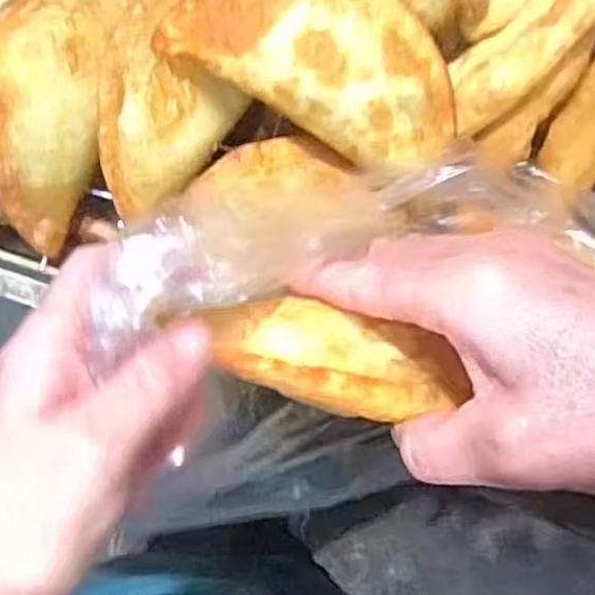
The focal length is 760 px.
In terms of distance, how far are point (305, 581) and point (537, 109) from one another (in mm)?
233

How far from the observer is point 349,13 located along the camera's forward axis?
335 mm

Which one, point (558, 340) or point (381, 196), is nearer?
point (558, 340)

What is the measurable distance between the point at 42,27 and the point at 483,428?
0.26 metres

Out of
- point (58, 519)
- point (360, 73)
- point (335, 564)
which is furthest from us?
point (360, 73)

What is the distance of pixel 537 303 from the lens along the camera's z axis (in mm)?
225

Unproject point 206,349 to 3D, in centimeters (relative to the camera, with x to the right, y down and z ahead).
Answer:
(-3.0, 1.6, 23.6)

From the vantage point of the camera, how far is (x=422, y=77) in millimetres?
348

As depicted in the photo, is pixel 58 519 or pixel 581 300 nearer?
pixel 58 519

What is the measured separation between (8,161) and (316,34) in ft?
0.48

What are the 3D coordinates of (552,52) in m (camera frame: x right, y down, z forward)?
(0.109, -0.107, 0.352)

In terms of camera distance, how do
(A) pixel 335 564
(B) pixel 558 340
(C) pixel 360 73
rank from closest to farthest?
1. (B) pixel 558 340
2. (A) pixel 335 564
3. (C) pixel 360 73

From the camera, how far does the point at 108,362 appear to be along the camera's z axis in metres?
0.22

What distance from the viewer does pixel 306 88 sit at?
0.33 m

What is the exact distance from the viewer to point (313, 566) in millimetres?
300

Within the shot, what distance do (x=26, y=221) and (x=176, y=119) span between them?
85 millimetres

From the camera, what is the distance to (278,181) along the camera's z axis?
0.34 meters

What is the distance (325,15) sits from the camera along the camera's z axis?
0.33 metres

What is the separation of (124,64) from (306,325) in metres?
0.16

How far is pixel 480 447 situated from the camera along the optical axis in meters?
0.22

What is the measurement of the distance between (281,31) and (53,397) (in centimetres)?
19.6

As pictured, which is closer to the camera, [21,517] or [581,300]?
[21,517]

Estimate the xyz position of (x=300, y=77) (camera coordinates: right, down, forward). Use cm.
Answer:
(-0.1, -9.5, 33.1)
